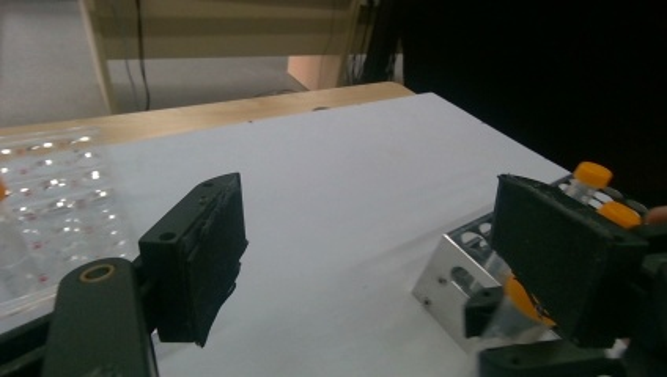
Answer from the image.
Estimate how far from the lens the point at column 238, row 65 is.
2328 millimeters.
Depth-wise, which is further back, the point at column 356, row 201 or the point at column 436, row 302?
The point at column 356, row 201.
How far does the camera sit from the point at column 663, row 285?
60 millimeters.
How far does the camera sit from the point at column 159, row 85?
1900 millimeters.
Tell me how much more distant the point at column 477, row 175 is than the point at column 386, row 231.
119 millimeters.
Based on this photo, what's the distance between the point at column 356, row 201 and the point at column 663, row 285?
320 millimeters.
